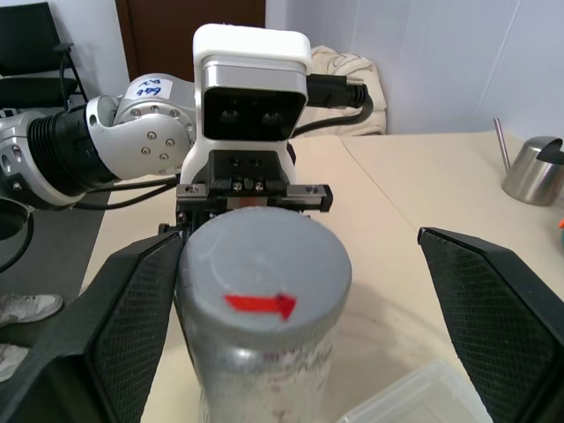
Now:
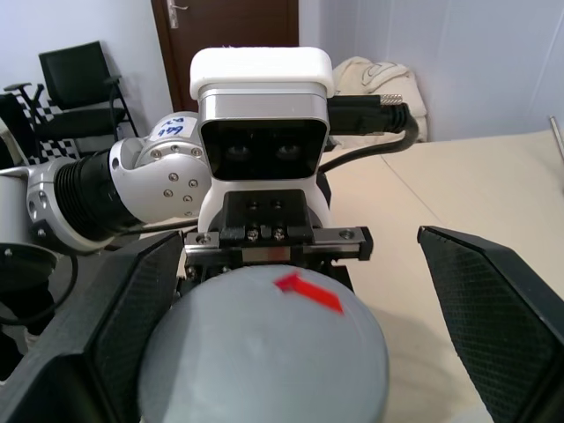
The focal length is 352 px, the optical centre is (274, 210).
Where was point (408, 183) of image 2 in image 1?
[362, 166]
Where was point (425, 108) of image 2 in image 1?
[385, 102]
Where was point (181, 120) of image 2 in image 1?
[158, 81]
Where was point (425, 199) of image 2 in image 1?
[376, 181]
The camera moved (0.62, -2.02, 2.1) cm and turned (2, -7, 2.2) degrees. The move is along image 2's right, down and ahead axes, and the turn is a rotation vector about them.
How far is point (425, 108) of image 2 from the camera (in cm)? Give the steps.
In image 1: (385, 102)
Lens distortion: small
With the camera's turn undone = (385, 102) rotated by (-2, 7, -2.2) degrees = (429, 105)
Disparity in x = 429 − 425 = 4 px, too small to triangulate
Depth by eye ≈ 119.2 cm
